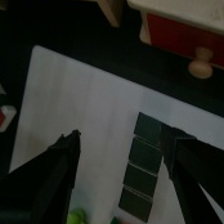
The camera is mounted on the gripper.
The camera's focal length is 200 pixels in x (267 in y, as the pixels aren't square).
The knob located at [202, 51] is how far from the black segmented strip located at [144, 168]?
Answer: 0.13 metres
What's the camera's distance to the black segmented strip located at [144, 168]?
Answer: 0.27 metres
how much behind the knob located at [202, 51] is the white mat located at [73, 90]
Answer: 0.11 metres
